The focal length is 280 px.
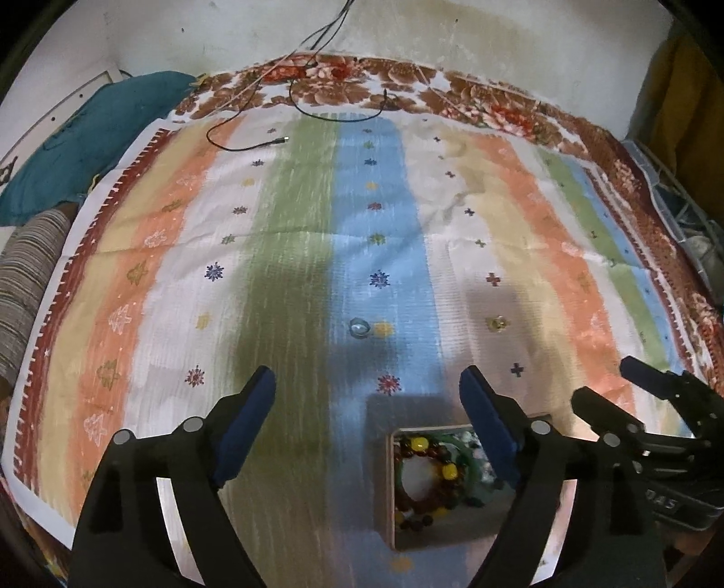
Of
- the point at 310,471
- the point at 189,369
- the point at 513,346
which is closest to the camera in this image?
the point at 310,471

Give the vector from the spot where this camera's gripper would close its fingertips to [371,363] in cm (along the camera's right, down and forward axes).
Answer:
(0.5, 2.6, 12.4)

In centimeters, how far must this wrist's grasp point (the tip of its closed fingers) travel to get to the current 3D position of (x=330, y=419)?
11.8

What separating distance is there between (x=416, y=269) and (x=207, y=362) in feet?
0.801

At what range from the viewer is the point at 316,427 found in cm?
21.6

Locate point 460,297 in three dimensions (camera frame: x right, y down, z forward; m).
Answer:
(0.106, -0.001, 0.300)

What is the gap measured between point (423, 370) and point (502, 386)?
8.8 cm

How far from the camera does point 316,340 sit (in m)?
0.260

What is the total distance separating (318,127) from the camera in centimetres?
47.3

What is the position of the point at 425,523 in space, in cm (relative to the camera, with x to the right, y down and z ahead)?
(4.7, 18.2, 16.8)

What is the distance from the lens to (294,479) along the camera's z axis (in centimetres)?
18.8

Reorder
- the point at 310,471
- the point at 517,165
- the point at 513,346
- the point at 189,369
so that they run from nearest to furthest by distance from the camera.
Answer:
the point at 310,471
the point at 189,369
the point at 513,346
the point at 517,165

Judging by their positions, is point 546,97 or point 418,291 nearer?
point 418,291

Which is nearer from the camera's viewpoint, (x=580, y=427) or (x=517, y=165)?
(x=580, y=427)

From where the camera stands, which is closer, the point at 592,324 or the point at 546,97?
the point at 592,324

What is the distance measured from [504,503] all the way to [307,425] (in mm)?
203

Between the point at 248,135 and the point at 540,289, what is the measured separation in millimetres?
567

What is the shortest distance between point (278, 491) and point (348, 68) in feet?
3.122

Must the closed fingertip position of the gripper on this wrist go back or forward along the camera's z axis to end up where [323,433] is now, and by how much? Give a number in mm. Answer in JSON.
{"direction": "forward", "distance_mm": 84}

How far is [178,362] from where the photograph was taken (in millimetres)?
224

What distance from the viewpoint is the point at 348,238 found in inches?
12.97

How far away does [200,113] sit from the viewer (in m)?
0.507

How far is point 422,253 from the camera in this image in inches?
12.90

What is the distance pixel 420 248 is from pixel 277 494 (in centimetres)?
30.3

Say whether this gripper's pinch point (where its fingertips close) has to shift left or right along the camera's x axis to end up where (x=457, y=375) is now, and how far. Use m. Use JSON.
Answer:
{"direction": "right", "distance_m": 0.089}

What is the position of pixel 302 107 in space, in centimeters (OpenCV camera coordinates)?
(-14.8, -44.2, 52.3)

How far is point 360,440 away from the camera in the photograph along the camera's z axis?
0.706ft
